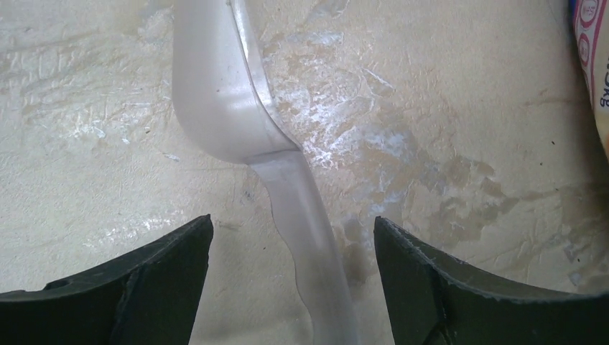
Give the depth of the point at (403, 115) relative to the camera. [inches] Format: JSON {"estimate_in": 7.1}
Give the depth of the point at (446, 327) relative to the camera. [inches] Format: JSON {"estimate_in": 2.9}
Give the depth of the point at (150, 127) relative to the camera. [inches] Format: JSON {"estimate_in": 6.3}
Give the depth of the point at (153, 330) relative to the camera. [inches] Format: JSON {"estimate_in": 3.6}
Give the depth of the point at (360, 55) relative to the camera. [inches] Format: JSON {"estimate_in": 7.1}
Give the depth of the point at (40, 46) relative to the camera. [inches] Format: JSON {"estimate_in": 6.1}
